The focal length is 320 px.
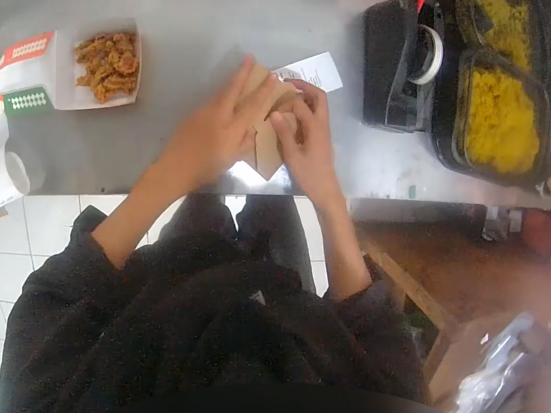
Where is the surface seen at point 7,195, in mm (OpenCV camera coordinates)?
(-374, -20, 338)

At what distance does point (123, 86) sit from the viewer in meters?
0.359

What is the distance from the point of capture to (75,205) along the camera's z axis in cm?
119.5

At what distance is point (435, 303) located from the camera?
33.62 inches

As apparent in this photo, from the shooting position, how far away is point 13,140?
0.379m

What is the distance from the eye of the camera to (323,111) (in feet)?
1.217

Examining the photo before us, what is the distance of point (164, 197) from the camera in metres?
0.326

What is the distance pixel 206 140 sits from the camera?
334 millimetres

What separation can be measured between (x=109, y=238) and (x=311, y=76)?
0.340m

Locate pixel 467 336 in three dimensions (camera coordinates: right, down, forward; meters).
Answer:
(0.589, 0.361, 0.767)

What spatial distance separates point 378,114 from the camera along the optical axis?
17.09 inches

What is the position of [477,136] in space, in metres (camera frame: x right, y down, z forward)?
(0.359, -0.121, 0.472)

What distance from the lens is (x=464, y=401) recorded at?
85.0 centimetres
